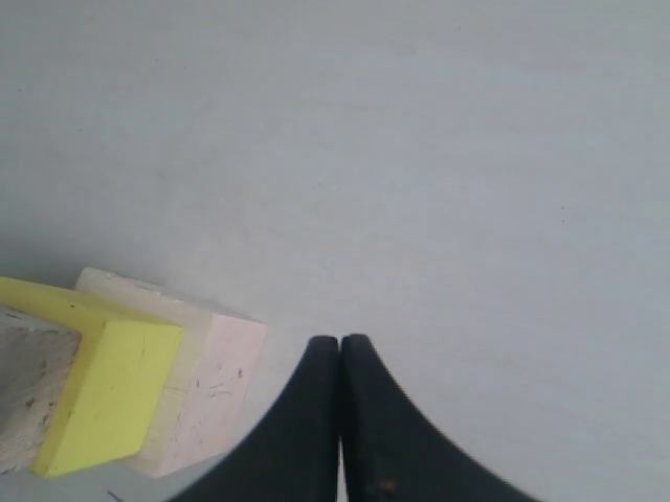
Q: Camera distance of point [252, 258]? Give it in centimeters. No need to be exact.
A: 34 centimeters
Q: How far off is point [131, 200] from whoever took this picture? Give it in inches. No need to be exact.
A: 14 inches
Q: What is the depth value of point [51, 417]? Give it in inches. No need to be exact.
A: 7 inches
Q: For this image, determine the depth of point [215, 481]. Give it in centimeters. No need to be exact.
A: 6 centimeters
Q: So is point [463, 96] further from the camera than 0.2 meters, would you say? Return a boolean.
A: True
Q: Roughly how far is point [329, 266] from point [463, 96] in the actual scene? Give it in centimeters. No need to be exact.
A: 14 centimeters
